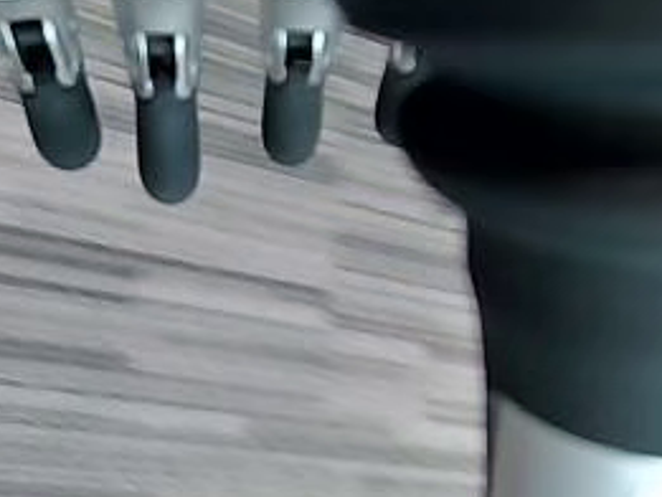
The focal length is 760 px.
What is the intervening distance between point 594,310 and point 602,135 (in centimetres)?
1.4

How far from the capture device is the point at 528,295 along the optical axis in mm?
72

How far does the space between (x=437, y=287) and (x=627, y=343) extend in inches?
28.81

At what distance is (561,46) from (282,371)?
63.5cm

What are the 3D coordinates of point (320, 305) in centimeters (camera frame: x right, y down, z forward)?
(-1.0, 5.3, 71.5)

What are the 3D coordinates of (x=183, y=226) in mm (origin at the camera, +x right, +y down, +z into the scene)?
(-128, -19, 658)

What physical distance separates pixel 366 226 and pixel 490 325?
68.0cm

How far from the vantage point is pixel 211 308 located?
2.157ft

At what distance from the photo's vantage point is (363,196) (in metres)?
0.765

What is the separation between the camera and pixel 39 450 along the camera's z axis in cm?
56.4

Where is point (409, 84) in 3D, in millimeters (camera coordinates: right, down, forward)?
(8, -17, 83)

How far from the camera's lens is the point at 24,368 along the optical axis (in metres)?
0.569

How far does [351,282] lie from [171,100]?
57.5cm

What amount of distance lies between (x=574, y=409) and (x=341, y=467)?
0.651m

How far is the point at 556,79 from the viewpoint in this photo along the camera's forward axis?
0.066 meters

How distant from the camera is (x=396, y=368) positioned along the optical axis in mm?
749

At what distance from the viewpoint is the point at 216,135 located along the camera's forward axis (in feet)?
2.257

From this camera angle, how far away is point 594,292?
6.7cm
